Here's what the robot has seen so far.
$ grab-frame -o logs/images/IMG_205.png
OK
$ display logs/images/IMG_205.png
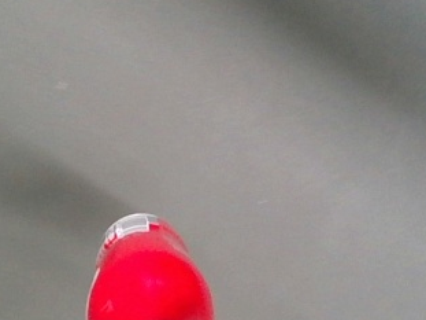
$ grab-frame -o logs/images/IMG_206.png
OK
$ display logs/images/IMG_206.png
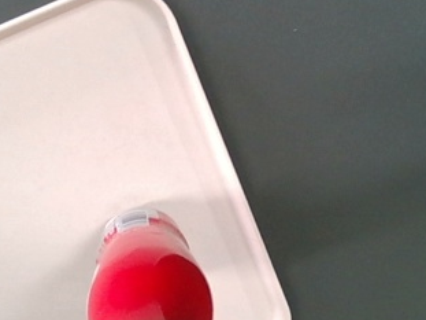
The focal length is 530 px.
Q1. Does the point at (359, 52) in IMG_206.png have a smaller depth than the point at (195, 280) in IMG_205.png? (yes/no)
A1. no

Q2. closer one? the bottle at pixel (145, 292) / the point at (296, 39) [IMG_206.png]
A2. the bottle at pixel (145, 292)

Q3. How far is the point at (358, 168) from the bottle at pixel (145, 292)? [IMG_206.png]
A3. 203mm

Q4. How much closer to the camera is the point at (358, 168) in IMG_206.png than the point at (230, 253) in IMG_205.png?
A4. 170mm

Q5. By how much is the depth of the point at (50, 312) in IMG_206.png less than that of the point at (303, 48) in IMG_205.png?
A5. 162mm

